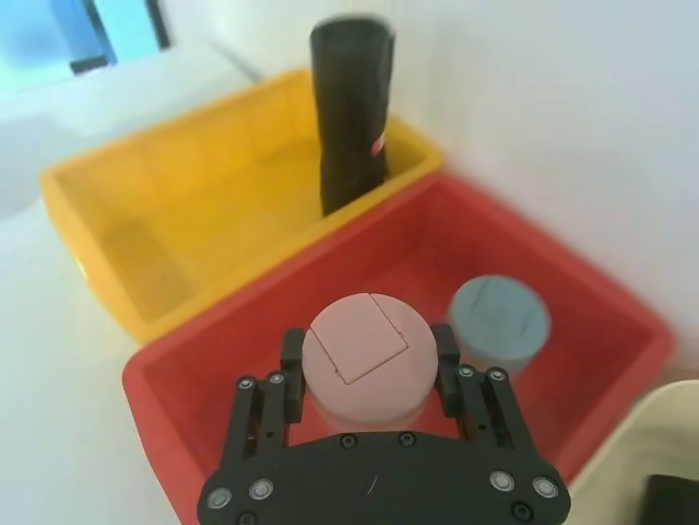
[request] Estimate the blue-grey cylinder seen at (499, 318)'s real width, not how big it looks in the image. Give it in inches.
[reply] approximately 1.9 in
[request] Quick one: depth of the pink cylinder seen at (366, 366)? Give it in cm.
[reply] approximately 15.4 cm
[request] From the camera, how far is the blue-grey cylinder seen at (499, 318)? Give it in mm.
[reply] approximately 213 mm
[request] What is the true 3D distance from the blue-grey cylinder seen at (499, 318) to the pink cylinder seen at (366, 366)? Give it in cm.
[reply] approximately 9.1 cm
